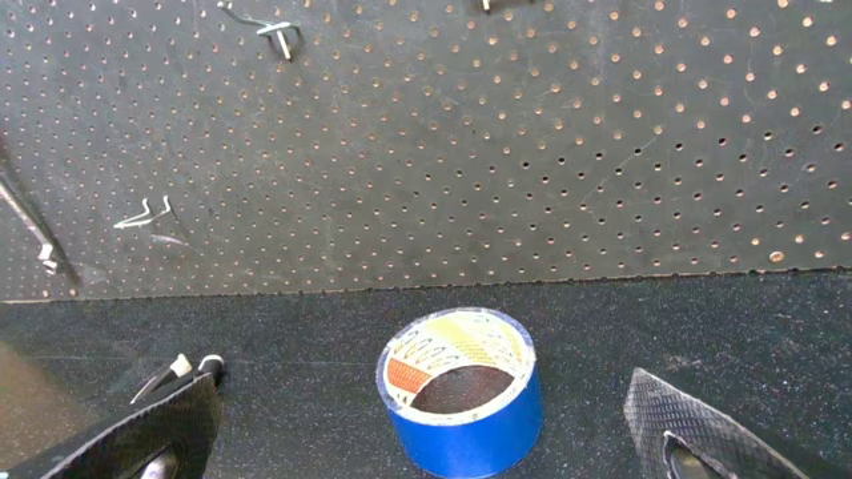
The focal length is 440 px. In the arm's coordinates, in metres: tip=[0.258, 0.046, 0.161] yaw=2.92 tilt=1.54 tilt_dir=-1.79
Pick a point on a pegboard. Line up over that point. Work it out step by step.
Pegboard: pixel (546, 140)
Where the gripper would land: below the image
Error right in the image: about 0.080 m
Error up in the image: about 0.242 m
Image right, in the arm's axes = (cos(yaw), sin(yaw)) = (cos(2.92), sin(2.92)) = (-0.976, 0.220)
Image up, in the arm's axes = (-sin(yaw), cos(yaw)) = (-0.220, -0.976)
Move = error right * image right + error up * image up = 0.080 * (-0.976, 0.220) + 0.242 * (-0.220, -0.976) = (-0.131, -0.219) m
Target = tip + move = (0.258, 0.046) + (-0.131, -0.219) = (0.127, -0.173) m
Distance to move = sqrt((-0.131)^2 + (-0.219)^2) = 0.255 m
Lined up already (within 0.02 m)? 0.255 >= 0.02, so no
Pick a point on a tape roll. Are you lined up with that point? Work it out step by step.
Tape roll: pixel (457, 373)
Where the gripper would land: below the image
Error right in the image: about -0.013 m
Error up in the image: about 0.147 m
Image right, in the arm's axes = (cos(yaw), sin(yaw)) = (cos(2.92), sin(2.92)) = (-0.976, 0.220)
Image up, in the arm's axes = (-sin(yaw), cos(yaw)) = (-0.220, -0.976)
Move = error right * image right + error up * image up = -0.013 * (-0.976, 0.220) + 0.147 * (-0.220, -0.976) = (-0.020, -0.146) m
Target = tip + move = (0.258, 0.046) + (-0.020, -0.146) = (0.238, -0.100) m
Distance to move = sqrt((-0.020)^2 + (-0.146)^2) = 0.147 m
Lined up (within 0.02 m)? 0.147 >= 0.02, so no
